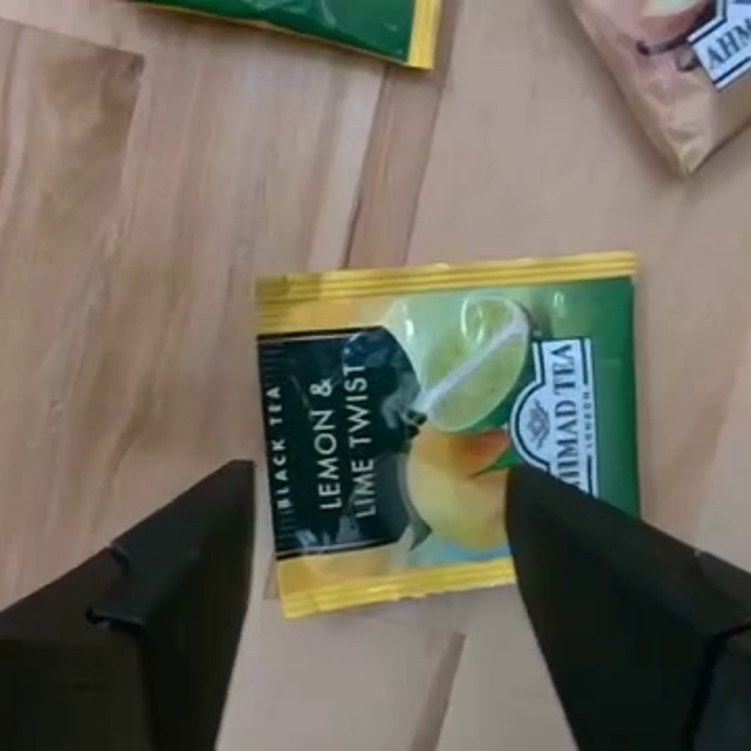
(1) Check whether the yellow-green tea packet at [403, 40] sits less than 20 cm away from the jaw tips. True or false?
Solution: true
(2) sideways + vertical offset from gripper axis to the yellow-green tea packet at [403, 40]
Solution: 0.3 cm to the right, 7.3 cm up
